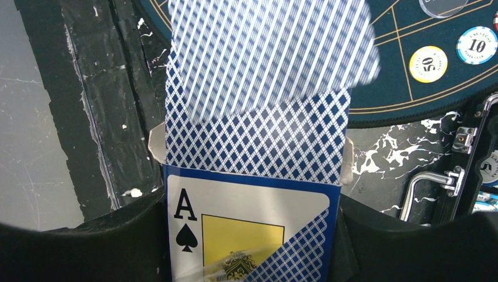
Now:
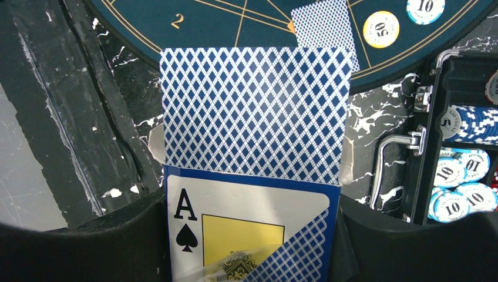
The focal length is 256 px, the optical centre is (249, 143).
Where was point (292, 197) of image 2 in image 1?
moved
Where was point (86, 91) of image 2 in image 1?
[121, 89]
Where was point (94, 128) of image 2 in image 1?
[123, 126]
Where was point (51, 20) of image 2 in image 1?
[98, 15]
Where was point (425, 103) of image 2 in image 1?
[467, 144]
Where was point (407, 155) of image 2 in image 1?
[438, 194]
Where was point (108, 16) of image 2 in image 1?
[154, 18]
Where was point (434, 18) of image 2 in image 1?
[485, 59]
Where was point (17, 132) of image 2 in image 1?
[48, 120]
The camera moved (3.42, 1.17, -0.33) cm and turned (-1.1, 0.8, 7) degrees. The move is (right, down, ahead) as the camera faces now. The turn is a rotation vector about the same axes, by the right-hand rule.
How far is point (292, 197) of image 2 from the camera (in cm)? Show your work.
Match in image 1: it moved, so can't triangulate
Depth by eye ≈ 8.4 cm
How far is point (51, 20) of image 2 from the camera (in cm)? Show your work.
Match in image 1: (98, 15)
Lens distortion: small
Corrected for the turn = (98, 15) rotated by (1.1, -0.8, -7) degrees = (77, 28)
Disparity in x = 77 − 51 = 26 px
Pixels from centre = 77 − 249 = -172 px
Depth = (focal length × move right − pixels from centre × move ahead) ÷ disparity = (256 × 3.42 − (-172) × (-0.33)) ÷ 26 = (875.52 − 56.76) ÷ 26 = 818.76 ÷ 26 = 31.5 cm
